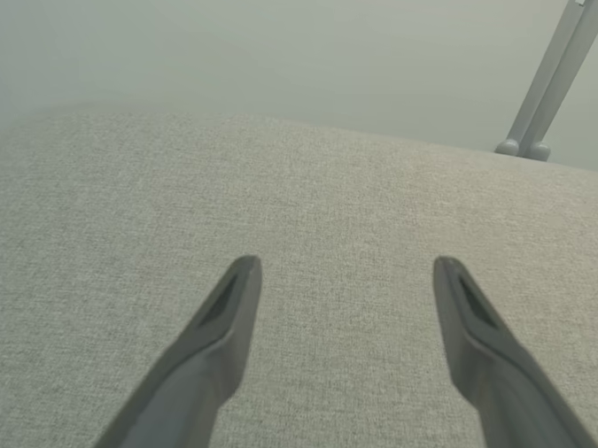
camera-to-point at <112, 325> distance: 22 cm.
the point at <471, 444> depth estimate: 18 cm.
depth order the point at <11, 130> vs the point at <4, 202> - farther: The point at <11, 130>.
